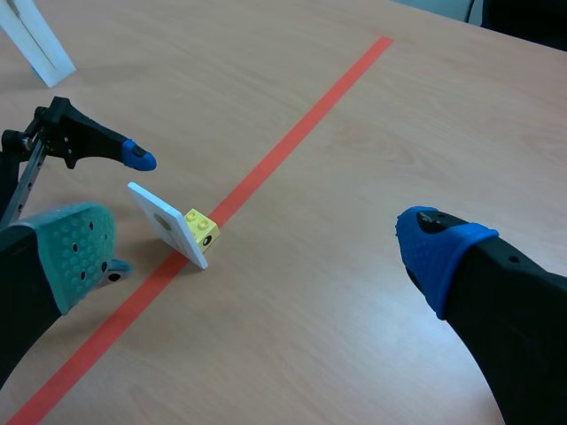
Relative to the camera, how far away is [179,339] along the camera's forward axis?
0.292 metres

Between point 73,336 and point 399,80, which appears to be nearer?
point 73,336

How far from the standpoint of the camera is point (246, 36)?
519mm

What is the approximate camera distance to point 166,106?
443mm

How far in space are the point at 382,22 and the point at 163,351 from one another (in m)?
0.533

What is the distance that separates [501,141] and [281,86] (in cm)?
27.6

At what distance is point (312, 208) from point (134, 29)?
0.434 meters

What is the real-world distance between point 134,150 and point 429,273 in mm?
267

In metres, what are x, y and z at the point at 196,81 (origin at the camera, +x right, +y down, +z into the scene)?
(-0.126, -0.175, 0.467)

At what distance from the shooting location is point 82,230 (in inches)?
3.95

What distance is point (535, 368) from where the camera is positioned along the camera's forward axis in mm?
65

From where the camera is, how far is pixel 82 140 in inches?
11.32

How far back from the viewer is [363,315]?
0.298m

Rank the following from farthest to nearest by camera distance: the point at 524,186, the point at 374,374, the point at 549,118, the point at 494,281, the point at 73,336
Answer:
the point at 549,118
the point at 524,186
the point at 73,336
the point at 374,374
the point at 494,281

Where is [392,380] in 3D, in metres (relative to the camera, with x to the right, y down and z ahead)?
(0.081, 0.134, 0.271)

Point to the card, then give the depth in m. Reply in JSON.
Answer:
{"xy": [164, 221], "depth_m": 0.285}

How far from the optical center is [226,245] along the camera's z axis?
1.105 ft

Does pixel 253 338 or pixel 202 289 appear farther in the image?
pixel 202 289
